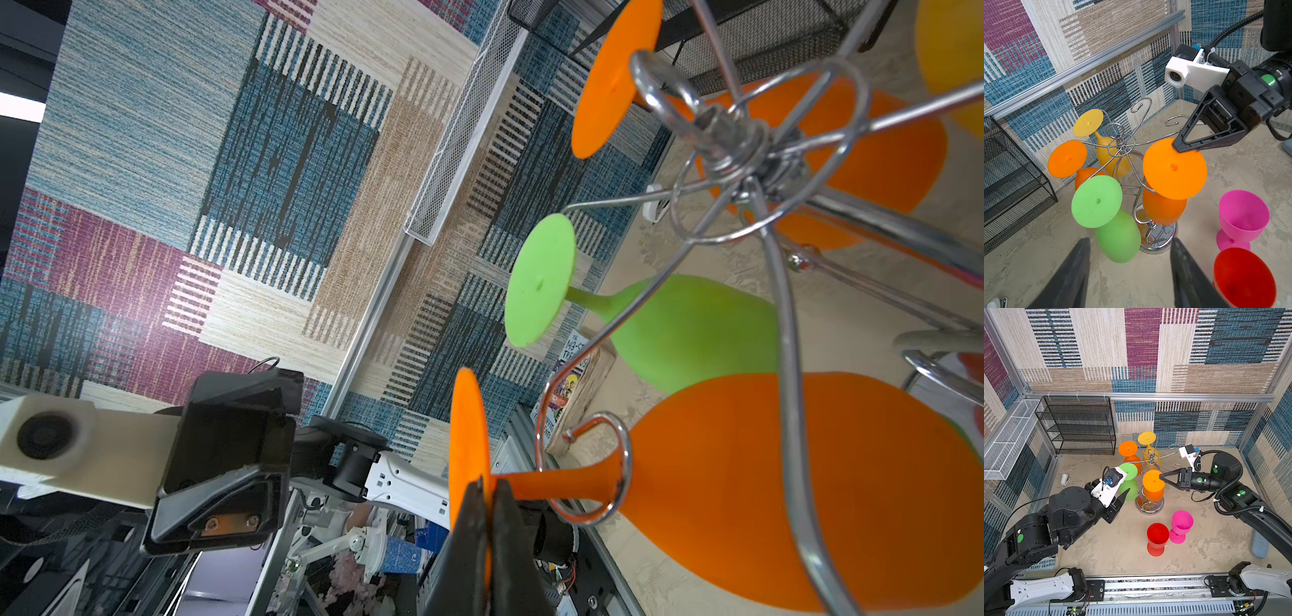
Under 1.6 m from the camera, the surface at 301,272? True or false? True.
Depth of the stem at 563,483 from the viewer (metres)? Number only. 0.113
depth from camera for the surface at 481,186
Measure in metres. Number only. 0.694
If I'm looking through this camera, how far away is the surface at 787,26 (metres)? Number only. 0.468
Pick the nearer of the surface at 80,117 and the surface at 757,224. surface at 757,224
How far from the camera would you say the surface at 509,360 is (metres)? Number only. 0.805
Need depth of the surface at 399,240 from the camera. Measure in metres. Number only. 0.652
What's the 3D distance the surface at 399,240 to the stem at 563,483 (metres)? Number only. 0.595
